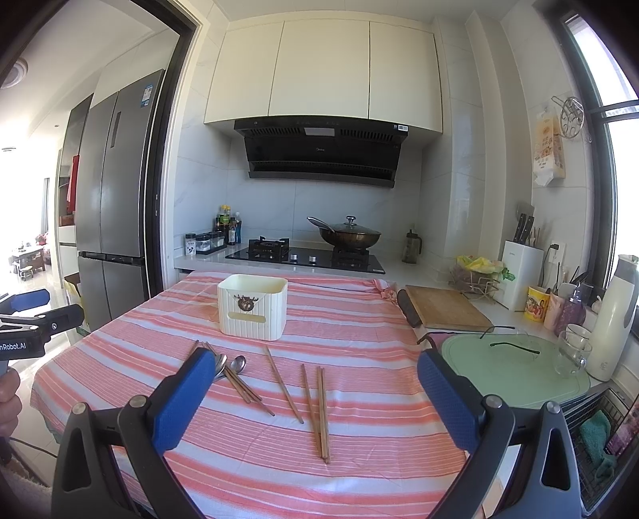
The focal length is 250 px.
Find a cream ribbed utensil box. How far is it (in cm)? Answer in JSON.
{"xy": [251, 303], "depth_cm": 54.8}
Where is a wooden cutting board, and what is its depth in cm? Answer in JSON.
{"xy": [440, 309], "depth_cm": 63.4}
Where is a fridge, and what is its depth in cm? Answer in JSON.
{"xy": [112, 209], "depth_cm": 97.5}
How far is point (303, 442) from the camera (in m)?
0.298
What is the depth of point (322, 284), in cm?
95.8
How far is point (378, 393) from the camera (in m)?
0.413
